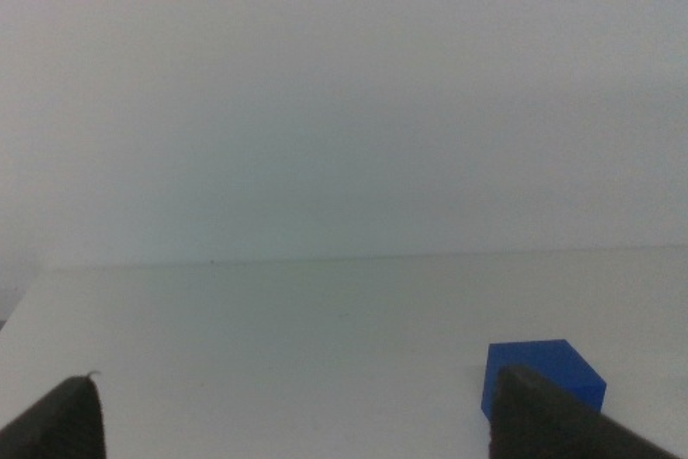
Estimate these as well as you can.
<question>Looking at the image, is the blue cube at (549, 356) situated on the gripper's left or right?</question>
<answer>For the blue cube at (549, 356), it's right.</answer>
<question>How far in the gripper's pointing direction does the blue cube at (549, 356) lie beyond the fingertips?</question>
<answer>Still 24.1cm.</answer>
